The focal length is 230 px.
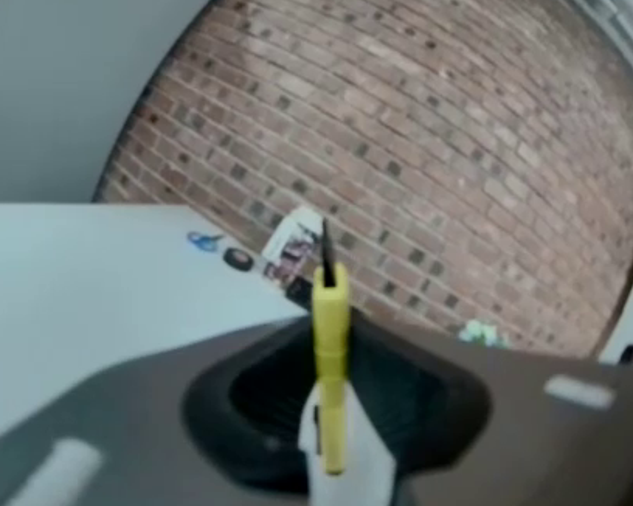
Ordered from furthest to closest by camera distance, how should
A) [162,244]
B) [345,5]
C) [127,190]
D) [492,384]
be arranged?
[127,190] → [345,5] → [162,244] → [492,384]

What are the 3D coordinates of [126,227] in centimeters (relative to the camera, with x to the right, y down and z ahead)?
(-34.7, -3.0, 36.3)

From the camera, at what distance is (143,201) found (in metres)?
0.629

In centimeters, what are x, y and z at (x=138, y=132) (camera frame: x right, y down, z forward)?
(-58.1, -35.4, 58.1)

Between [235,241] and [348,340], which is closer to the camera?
[348,340]

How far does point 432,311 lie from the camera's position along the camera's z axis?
0.652 metres

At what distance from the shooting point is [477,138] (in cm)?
53.0

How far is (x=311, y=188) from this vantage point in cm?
59.4

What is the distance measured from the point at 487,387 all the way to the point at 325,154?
60.0 cm

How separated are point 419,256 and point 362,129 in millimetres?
383

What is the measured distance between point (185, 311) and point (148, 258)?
11.8 cm

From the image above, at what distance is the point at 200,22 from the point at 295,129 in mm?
529

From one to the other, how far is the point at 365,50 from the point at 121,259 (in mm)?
749

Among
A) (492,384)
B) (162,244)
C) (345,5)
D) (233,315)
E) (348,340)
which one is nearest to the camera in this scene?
(492,384)

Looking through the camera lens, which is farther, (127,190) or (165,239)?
(127,190)

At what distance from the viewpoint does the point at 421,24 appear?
1.481ft

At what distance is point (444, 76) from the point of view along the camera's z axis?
49.2cm

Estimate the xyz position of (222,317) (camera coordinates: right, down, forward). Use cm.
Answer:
(-14.0, 10.1, 34.8)

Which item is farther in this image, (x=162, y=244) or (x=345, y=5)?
(x=345, y=5)

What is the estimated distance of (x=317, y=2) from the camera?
0.454m

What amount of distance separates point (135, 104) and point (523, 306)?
1458 millimetres

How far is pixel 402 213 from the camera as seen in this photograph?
59.4cm

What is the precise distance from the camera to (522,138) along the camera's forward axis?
0.515m
